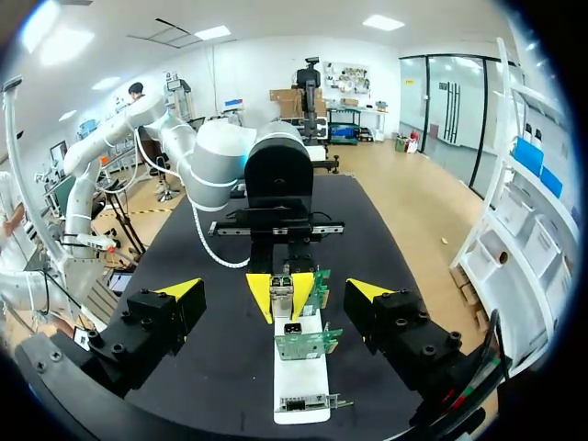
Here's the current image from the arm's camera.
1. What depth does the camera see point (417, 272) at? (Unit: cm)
110.5 centimeters
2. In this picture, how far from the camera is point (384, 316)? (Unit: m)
0.062 meters
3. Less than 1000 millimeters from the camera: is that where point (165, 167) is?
No
